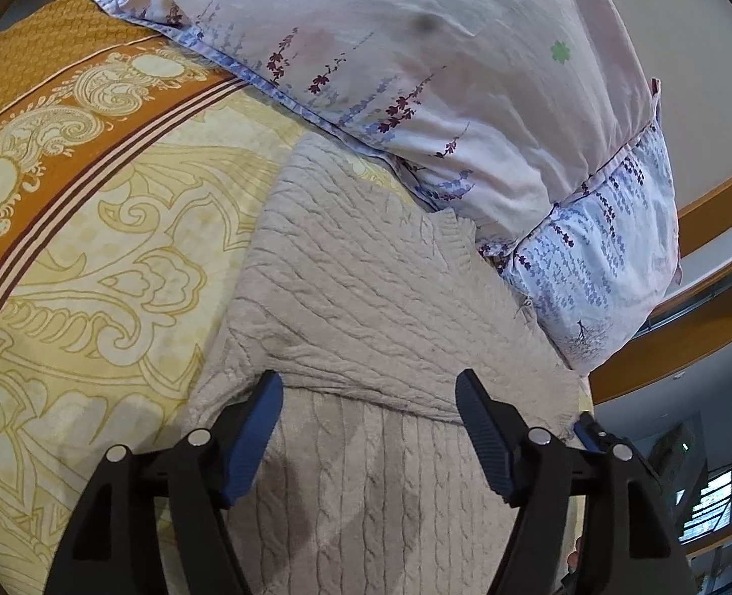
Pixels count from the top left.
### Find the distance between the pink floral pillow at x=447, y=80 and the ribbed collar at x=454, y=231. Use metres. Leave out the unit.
0.135

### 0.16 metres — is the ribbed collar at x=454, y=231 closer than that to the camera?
Nope

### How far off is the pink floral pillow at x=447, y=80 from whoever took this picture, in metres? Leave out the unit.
0.191

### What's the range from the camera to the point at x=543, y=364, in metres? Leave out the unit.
0.355

